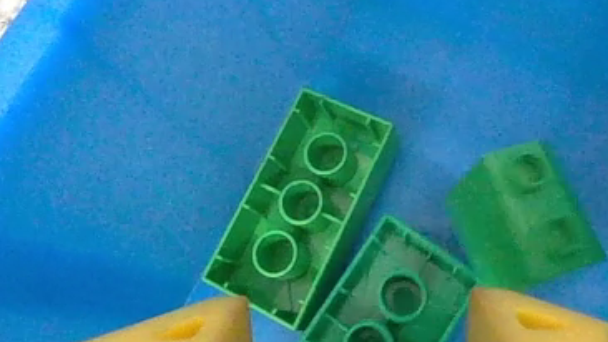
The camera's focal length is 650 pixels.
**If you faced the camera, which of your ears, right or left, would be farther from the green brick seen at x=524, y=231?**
right

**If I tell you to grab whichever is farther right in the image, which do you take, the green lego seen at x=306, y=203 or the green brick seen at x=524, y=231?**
the green brick

